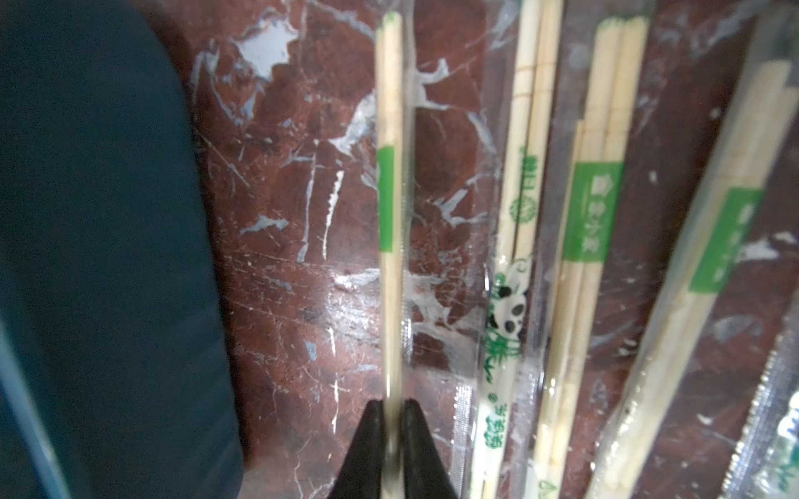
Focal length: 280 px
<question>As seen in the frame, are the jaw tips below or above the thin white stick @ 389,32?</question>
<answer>below</answer>
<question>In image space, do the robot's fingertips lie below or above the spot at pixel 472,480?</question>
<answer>above</answer>
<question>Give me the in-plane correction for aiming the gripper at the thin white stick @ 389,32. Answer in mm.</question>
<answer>left by 2 mm, up by 104 mm</answer>
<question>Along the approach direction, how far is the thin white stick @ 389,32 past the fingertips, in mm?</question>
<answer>35 mm</answer>
